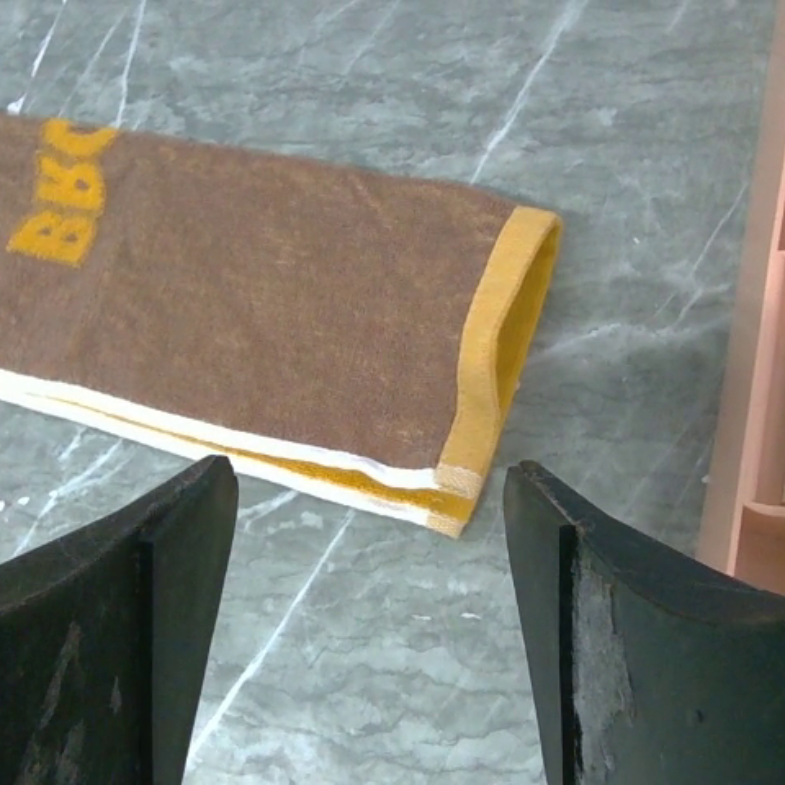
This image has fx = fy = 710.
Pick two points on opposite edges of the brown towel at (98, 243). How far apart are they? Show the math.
True span ≈ 13.2 cm
Opposite edges: (50, 413), (131, 133)
Span in the image = √((131 - 50)² + (413 - 133)²) = 291 px
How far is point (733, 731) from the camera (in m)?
0.053
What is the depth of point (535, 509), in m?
0.112
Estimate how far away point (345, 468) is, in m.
0.256
